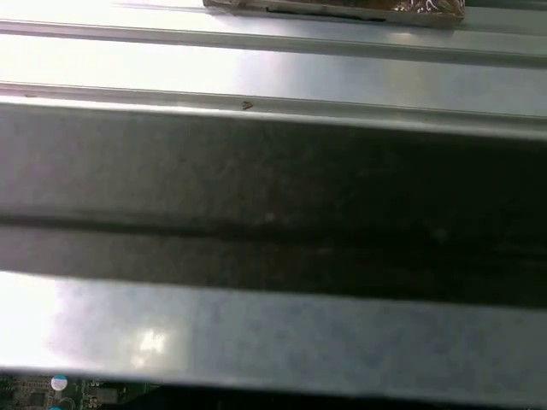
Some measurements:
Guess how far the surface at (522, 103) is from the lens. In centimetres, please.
20.5 centimetres
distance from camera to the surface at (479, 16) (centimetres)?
21.1 centimetres
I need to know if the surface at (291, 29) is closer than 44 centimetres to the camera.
Yes
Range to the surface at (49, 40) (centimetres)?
20.7 centimetres
